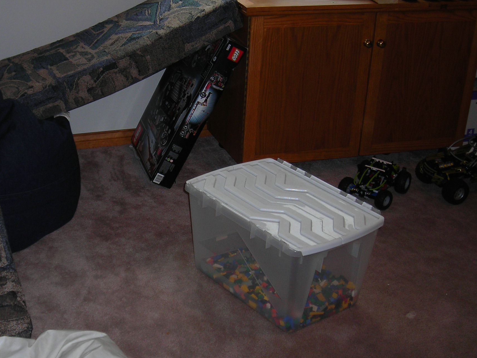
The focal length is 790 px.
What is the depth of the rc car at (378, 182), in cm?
284.4
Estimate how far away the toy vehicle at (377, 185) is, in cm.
284.4
